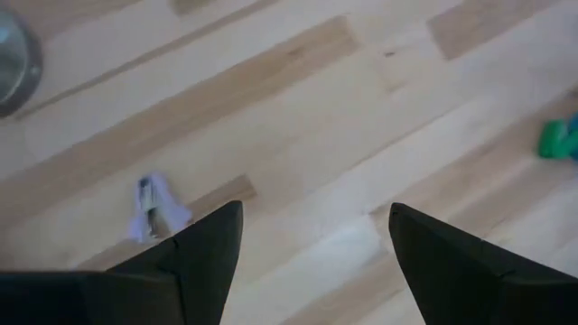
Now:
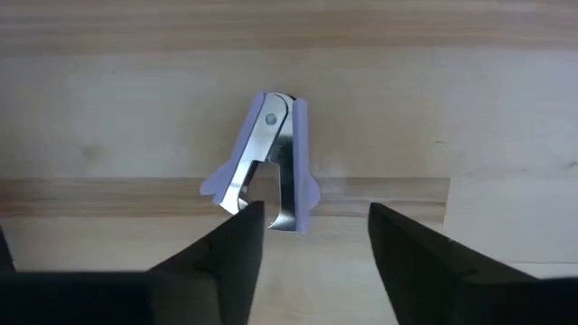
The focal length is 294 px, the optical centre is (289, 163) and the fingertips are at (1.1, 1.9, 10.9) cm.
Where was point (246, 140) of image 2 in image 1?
[138, 204]
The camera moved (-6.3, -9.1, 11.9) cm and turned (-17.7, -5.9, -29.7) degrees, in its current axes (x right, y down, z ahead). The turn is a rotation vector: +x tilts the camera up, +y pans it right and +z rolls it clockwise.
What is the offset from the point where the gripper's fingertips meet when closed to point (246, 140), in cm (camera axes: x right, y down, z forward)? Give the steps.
Match in image 1: (138, 204)
Lens distortion: small
Corrected for the turn = (138, 204) rotated by (17.7, 5.9, 29.7) degrees = (191, 44)
Parallax in y = 44 - 140 = -96 px
Pixels from centre = 44 - 163 = -119 px
Depth = (focal length * move down - pixels from centre * move ahead) / parallax = (294 * (-9.1) - (-119) * 11.9) / (-96) = (-2675.4 - (-1416.1)) / (-96) = -1259.3 / (-96) = 13.1 cm
Right of the camera = (x - centre x) * depth / focal length = (246 - 289) * 13.1 / 294 = -1.9 cm
Down from the camera = (y - centre y) * depth / focal length = (140 - 163) * 13.1 / 294 = -1.0 cm
Offset = (right, down, depth) - fingertips = (-1.9, -1.0, 13.1) - (1.1, 1.9, 10.9) = (-3.0, -2.9, 2.2) cm
Between the fingers? no
